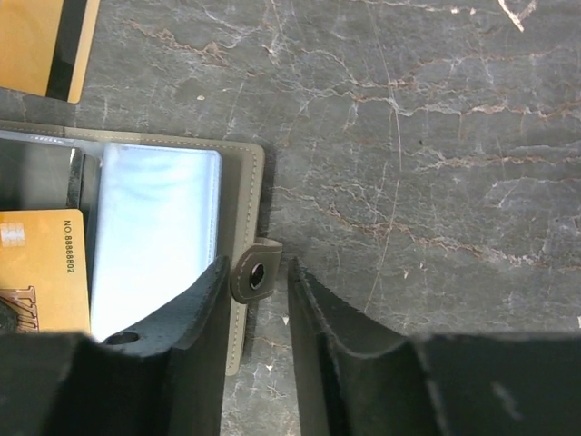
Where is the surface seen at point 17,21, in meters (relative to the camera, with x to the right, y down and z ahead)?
(-0.136, -0.098, 0.185)

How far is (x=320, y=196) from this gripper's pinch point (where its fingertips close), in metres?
0.046

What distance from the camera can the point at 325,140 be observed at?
17.5 cm

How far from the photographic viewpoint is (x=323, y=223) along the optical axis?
0.177m

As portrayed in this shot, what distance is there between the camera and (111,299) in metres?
0.175

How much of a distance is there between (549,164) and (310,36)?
0.113 meters

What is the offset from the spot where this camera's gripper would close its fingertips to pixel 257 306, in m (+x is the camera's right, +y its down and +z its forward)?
(-0.003, 0.024, 0.032)

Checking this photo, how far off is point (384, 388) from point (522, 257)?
15.4 centimetres

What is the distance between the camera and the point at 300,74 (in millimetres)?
175

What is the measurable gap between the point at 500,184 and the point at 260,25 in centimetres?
12.4

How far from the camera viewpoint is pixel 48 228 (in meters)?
0.164

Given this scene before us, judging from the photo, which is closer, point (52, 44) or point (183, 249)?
point (183, 249)

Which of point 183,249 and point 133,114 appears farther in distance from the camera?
point 133,114

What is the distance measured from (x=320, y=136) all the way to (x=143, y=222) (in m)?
0.086

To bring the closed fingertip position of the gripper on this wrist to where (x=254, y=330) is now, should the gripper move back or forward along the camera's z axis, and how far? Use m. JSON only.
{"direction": "forward", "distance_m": 0.033}

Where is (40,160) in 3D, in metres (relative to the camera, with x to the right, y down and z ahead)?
(-0.115, -0.027, 0.172)

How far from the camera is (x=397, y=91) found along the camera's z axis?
172mm

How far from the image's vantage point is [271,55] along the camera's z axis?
0.176 meters

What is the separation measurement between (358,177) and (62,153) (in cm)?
13.5

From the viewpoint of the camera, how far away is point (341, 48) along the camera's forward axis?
0.567ft

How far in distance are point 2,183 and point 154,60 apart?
91mm

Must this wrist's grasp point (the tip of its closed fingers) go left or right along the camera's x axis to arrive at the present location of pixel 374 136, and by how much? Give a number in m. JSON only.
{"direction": "right", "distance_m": 0.048}

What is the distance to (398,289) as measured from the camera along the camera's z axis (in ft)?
0.575

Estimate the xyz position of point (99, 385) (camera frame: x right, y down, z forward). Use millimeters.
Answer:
(-19, 16, 37)
